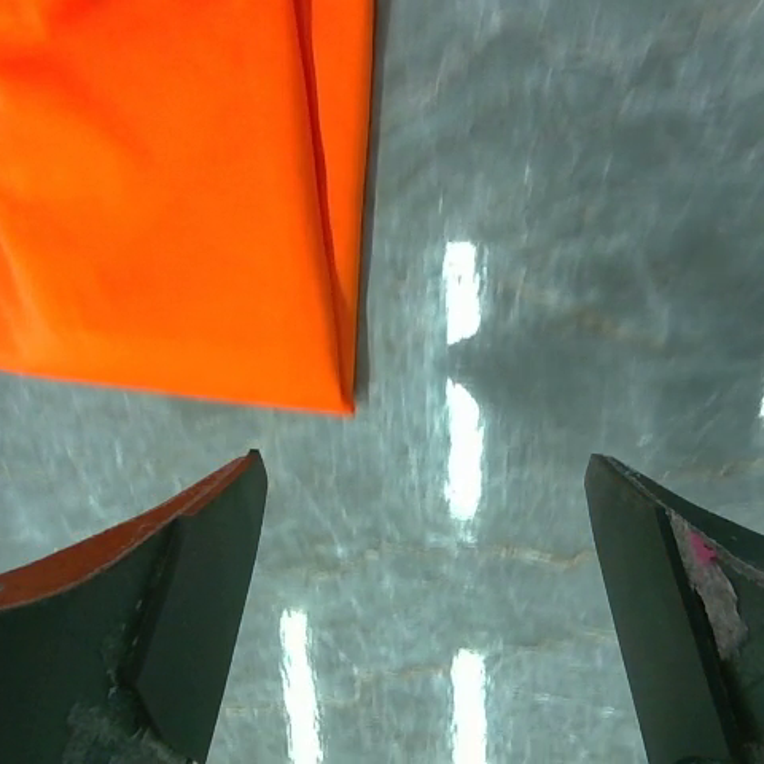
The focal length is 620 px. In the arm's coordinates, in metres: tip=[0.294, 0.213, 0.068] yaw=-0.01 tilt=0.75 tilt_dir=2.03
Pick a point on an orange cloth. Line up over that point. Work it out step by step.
Orange cloth: at (147, 163)
Spot straight below the gripper: (492, 414)
Error right in the image ≈ -0.107 m
Error up in the image ≈ 0.079 m
Image right, in the arm's axes = (cos(yaw), sin(yaw)) = (cos(-0.01), sin(-0.01)) = (1.000, -0.010)
Image up, in the arm's axes = (-sin(yaw), cos(yaw)) = (0.010, 1.000)
Move = error right × image right + error up × image up = -0.107 × (1.000, -0.010) + 0.079 × (0.010, 1.000) = (-0.106, 0.080) m
Target = tip + move = (0.294, 0.213) + (-0.106, 0.080) = (0.188, 0.293) m
Distance to move = √((-0.106)² + 0.080²) = 0.133 m
Lined up to begin with (within 0.02 m)? 0.133 ≥ 0.02, so no
